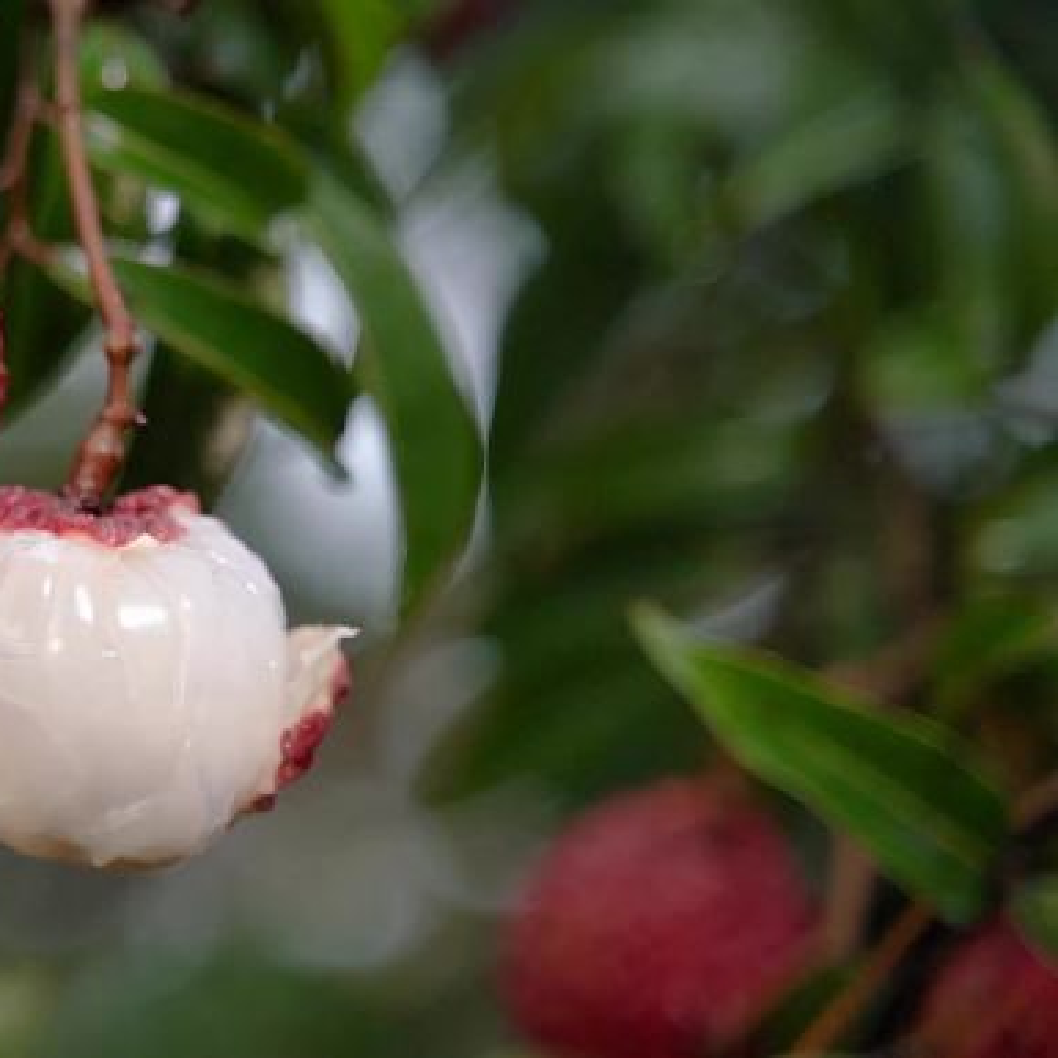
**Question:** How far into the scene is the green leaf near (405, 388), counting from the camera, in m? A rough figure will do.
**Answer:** Roughly 0.38 m from the viewpoint.

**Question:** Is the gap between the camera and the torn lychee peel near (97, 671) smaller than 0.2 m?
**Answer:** nope

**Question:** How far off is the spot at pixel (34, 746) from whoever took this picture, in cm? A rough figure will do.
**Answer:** Roughly 31 cm.

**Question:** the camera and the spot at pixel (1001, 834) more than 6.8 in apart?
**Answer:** yep

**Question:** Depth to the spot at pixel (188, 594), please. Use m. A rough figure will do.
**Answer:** Approximately 0.32 m.

